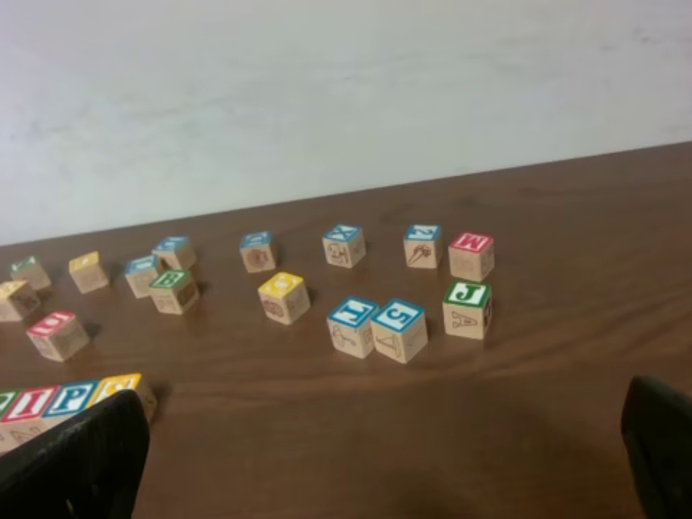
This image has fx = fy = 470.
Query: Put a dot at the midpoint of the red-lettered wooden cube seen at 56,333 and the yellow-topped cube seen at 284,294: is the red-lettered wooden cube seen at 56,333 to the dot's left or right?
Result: left
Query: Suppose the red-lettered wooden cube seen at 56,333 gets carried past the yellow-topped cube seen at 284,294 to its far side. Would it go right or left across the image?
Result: right
